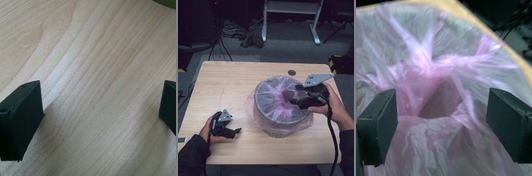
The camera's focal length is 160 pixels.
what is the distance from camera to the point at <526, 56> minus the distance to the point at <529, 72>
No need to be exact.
105 cm.
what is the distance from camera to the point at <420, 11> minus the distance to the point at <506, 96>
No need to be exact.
9 cm.
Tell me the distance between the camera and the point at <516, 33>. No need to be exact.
171 cm.
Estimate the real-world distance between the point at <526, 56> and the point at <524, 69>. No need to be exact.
119 cm.
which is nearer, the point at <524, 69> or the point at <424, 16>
The point at <424, 16>.
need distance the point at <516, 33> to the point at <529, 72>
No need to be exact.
144 cm.
